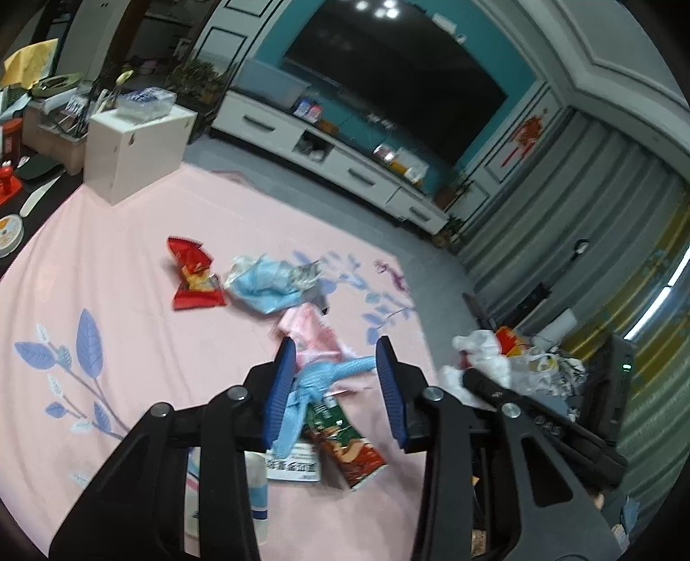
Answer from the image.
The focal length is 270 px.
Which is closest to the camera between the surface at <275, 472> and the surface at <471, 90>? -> The surface at <275, 472>.
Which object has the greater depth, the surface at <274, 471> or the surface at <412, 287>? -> The surface at <412, 287>.
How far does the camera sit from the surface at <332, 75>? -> 1.53 m.
